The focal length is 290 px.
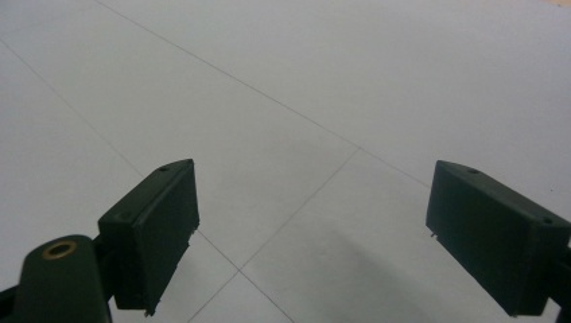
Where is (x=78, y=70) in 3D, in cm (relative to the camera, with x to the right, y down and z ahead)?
(-15.5, -6.8, 21.8)

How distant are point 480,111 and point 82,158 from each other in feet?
0.800

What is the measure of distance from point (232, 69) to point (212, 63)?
1.8cm

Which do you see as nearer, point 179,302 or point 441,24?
point 179,302

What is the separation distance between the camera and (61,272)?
5.4 centimetres

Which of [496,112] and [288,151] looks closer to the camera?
[288,151]

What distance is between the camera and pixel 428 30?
0.855 feet

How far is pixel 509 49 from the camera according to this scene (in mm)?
242

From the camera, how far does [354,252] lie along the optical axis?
128 mm

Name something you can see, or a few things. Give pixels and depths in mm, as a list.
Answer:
- table cover (283,101): 195 mm

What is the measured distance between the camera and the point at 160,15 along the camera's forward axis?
0.920ft

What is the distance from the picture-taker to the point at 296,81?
209 mm

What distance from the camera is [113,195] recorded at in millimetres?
146

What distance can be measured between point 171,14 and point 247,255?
25.8cm

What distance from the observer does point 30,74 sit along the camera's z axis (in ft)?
0.704

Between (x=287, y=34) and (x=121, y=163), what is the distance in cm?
17.3

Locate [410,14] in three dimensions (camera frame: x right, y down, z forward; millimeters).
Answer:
(121, -143, 282)
